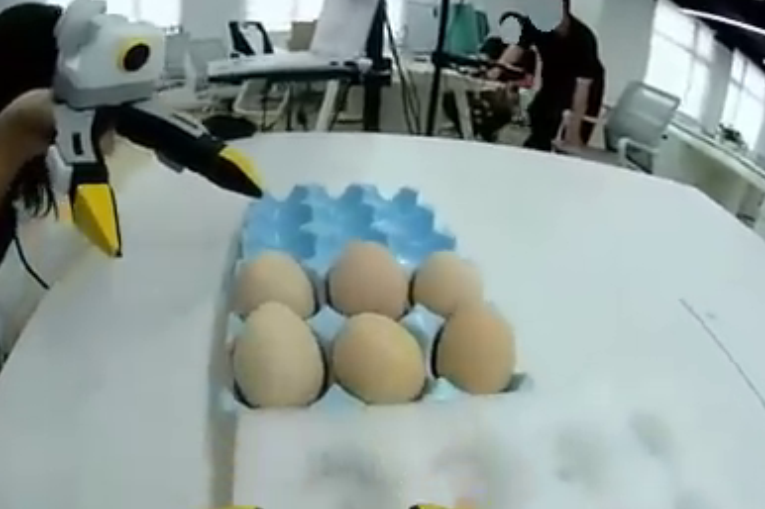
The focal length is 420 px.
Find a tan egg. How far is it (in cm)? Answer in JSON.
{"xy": [379, 363], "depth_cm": 17.5}
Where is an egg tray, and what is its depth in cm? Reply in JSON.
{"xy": [310, 224], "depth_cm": 28.0}
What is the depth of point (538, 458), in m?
0.154
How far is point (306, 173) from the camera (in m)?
0.467
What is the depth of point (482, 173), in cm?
51.8
